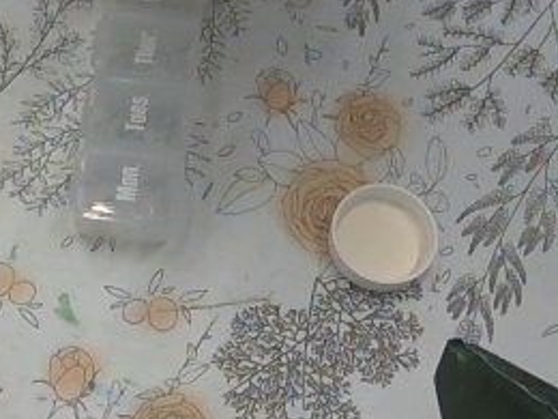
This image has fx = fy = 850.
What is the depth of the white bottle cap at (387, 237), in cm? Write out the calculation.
True size ≈ 4.1 cm
Endpoints: (329, 237), (436, 237)
Size in pixels = 436 - 329 = 107 px
Distance = focal length × true size / size in pixels = 850 × 4.1 / 107 = 32.6 cm
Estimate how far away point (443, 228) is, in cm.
32.5
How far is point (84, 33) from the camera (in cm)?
34.5
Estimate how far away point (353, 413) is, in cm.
29.8
